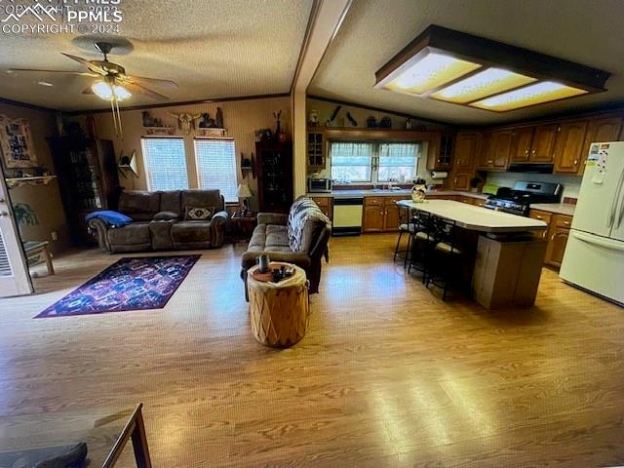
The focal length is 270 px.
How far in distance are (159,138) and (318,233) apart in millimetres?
4232

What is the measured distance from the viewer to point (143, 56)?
288 cm

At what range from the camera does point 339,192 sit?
5.55m

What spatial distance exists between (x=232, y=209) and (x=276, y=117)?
6.68 feet

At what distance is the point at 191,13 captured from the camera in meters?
2.08

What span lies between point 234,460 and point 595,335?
10.4 feet

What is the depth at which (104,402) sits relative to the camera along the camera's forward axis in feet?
5.91

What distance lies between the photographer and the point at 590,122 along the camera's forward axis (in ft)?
11.8

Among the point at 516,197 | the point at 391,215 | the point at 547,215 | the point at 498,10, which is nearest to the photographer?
the point at 498,10

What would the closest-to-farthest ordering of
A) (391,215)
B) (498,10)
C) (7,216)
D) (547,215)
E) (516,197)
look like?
1. (498,10)
2. (7,216)
3. (547,215)
4. (516,197)
5. (391,215)

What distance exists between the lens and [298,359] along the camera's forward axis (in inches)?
86.0

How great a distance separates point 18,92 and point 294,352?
5.05 metres

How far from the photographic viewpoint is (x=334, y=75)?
3.93 m

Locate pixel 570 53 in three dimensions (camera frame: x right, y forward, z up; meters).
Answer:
(2.28, 2.41, 1.59)

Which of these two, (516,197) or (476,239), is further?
(516,197)

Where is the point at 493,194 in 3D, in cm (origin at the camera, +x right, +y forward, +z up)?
(349, 524, 76)

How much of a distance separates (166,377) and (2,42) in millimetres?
3149

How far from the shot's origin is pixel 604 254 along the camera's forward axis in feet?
9.95

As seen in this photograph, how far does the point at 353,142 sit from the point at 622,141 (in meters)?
3.85

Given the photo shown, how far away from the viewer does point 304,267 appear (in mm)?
2730

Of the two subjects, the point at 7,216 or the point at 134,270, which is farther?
the point at 134,270

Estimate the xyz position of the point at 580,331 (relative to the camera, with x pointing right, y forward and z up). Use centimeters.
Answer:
(248, 253, -91)

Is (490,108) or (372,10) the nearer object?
(372,10)
